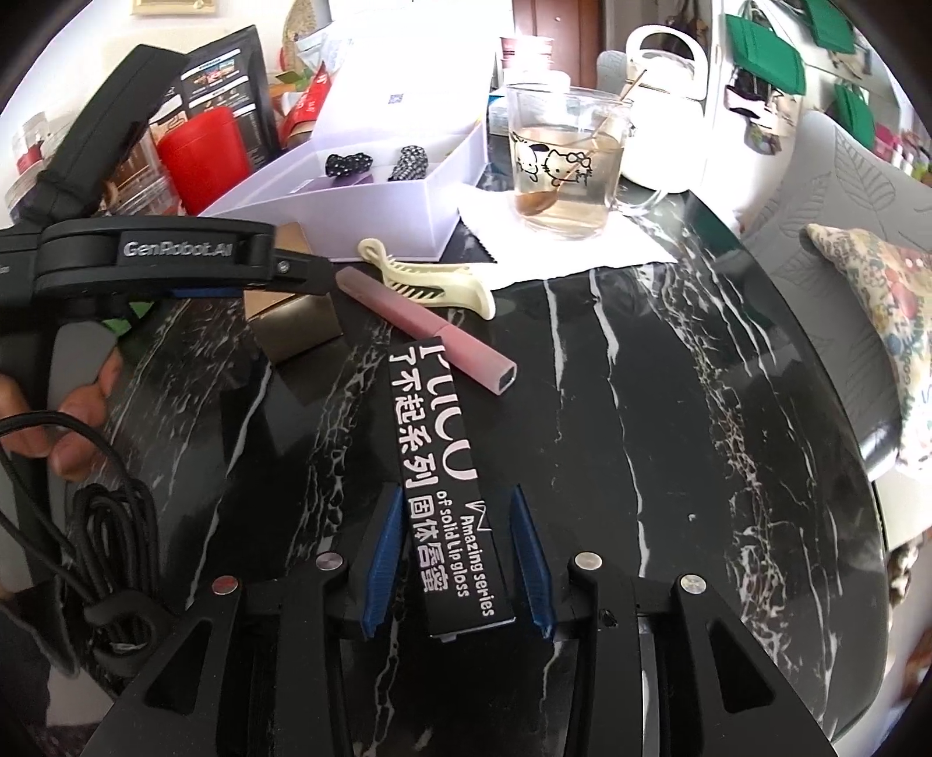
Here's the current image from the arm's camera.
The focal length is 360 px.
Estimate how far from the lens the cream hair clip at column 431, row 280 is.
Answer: 18.2 cm
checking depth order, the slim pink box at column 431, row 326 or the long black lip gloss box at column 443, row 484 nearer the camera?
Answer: the long black lip gloss box
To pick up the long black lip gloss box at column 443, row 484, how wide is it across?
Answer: 2.4 cm
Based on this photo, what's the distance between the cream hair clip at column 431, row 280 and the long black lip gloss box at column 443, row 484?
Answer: 11.2 cm
